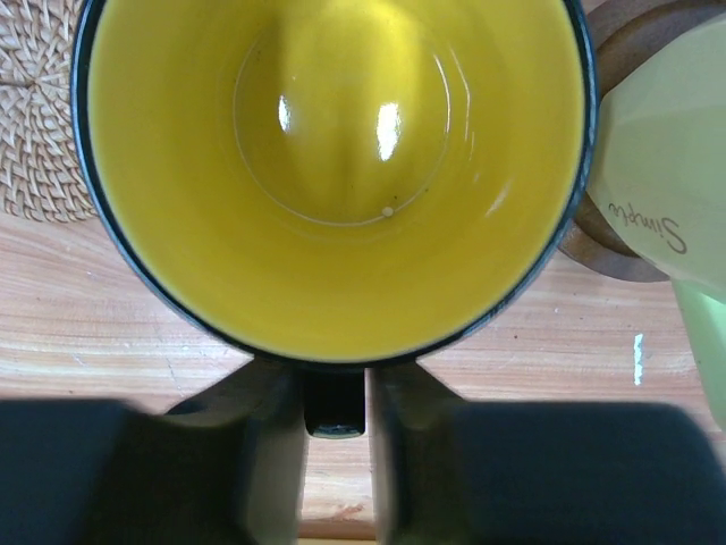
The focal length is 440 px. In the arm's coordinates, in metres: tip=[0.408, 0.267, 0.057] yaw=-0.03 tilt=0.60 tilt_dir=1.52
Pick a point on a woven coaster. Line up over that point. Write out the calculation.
Woven coaster: pixel (41, 178)
Where the gripper would land: (340, 327)
Offset right in the picture ≈ -0.112 m
Offset up in the picture ≈ 0.047 m
Picture right, in the arm's axes = (cos(yaw), sin(yaw)) = (cos(-0.03), sin(-0.03)) = (1.000, -0.030)
Picture up, in the arm's axes = (-sin(yaw), cos(yaw)) = (0.030, 1.000)
Move = offset right × picture right + offset up × picture up = -0.112 × (1.000, -0.030) + 0.047 × (0.030, 1.000) = (-0.111, 0.050) m
Goal = tip + move = (0.408, 0.267) + (-0.111, 0.050) = (0.297, 0.317) m
Distance to move = √((-0.111)² + 0.050²) = 0.122 m
Lined up before moving (within 0.02 m)? 0.122 ≥ 0.02, so no
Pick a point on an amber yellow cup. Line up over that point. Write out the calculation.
Amber yellow cup: pixel (338, 181)
Where the gripper would land: (340, 327)
Offset right in the picture ≈ -0.001 m
Offset up in the picture ≈ 0.047 m
Picture right, in the arm's axes = (cos(yaw), sin(yaw)) = (cos(-0.03), sin(-0.03)) = (1.000, -0.030)
Picture up, in the arm's axes = (-sin(yaw), cos(yaw)) = (0.030, 1.000)
Move = offset right × picture right + offset up × picture up = -0.001 × (1.000, -0.030) + 0.047 × (0.030, 1.000) = (0.000, 0.047) m
Goal = tip + move = (0.408, 0.267) + (0.000, 0.047) = (0.408, 0.314) m
Distance to move = √(0.000² + 0.047²) = 0.047 m
Lined up before moving (within 0.02 m)? 0.047 ≥ 0.02, so no
